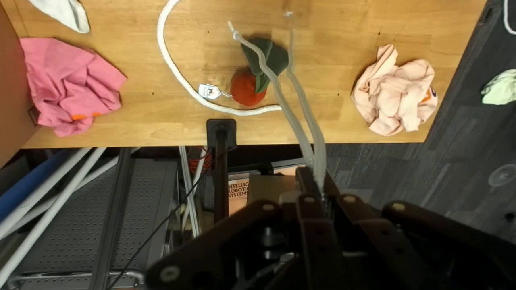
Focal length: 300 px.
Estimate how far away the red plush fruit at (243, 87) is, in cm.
66.9
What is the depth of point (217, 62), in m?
0.67
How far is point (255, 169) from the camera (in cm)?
135.4
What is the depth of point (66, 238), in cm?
118.8
